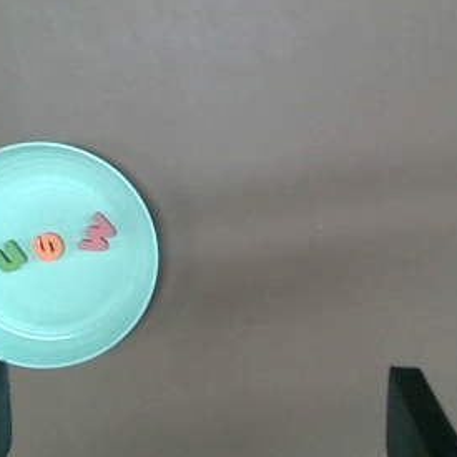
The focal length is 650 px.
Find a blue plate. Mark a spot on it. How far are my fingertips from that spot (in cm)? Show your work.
Where the fingertips would meet: at (204, 379), depth ~ 16.4 cm
Blue plate: at (40, 241), depth ~ 56.4 cm
Ahead = object depth - fingertip depth = 56.4 - 16.4 = 40.0 cm
Right of the fingertips ~ -17.0 cm
Down from the fingertips ~ 2.5 cm
Total distance = sqrt(ahead**2 + right**2 + down**2) = sqrt(40.0**2 + (-17.0)**2 + 2.5**2) = 43.5 cm
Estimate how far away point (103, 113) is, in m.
0.565
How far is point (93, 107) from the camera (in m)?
0.565
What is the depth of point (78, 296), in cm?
57.2
